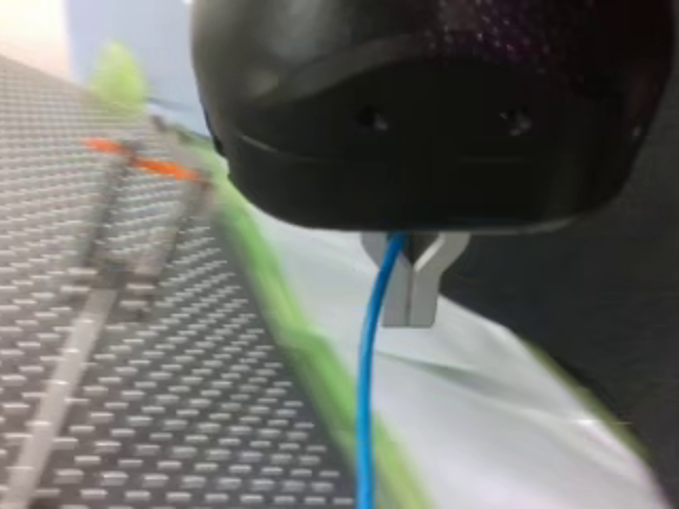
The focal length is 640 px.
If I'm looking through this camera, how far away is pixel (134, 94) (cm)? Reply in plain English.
That's 83.5 centimetres.
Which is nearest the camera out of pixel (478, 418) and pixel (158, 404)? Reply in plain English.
Pixel (158, 404) is the nearer one.
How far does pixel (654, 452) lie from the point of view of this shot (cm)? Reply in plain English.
I'd estimate 64.5 centimetres.
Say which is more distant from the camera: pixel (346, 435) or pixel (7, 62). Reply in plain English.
It's pixel (7, 62).
